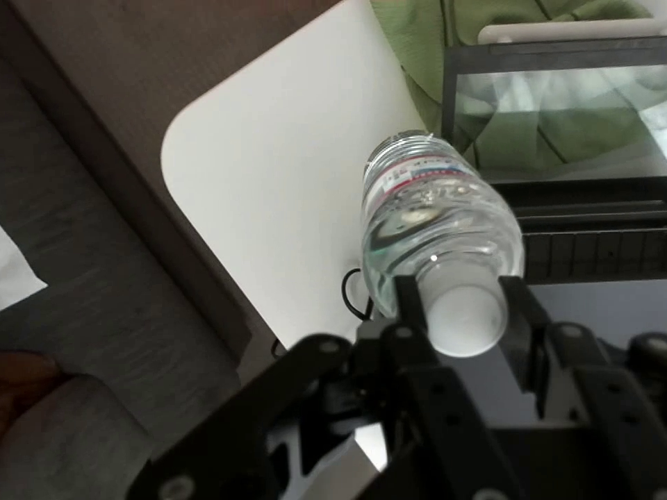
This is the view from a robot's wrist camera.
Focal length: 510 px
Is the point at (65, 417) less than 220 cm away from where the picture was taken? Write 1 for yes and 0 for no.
1
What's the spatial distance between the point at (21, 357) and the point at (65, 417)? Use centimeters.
~17.3 cm
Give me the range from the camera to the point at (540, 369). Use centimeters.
~12.8 cm
